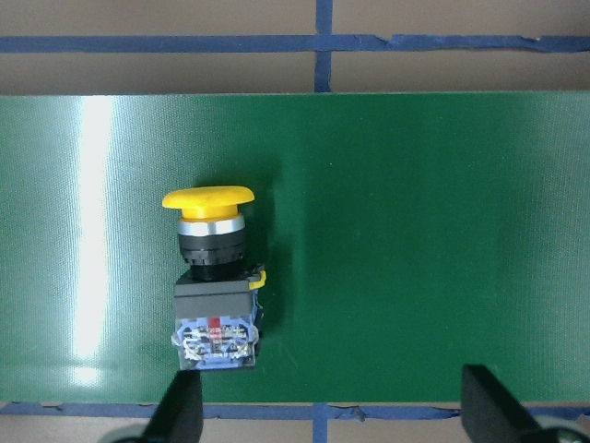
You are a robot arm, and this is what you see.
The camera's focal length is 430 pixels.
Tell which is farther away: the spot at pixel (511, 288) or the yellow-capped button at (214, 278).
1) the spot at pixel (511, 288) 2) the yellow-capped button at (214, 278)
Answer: 1)
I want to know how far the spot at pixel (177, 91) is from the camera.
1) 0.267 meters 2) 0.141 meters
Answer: 1)
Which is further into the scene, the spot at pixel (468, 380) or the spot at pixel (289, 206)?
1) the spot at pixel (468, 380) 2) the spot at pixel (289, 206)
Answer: 2)
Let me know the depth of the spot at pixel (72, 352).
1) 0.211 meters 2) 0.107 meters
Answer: 1)
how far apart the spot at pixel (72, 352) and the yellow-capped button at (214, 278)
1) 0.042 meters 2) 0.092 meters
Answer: 2)
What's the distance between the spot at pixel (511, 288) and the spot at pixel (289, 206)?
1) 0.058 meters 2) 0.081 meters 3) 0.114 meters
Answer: 3)
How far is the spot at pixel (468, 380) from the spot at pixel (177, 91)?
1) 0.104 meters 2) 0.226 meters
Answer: 2)
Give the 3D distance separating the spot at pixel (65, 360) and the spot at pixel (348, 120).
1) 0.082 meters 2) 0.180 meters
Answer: 2)
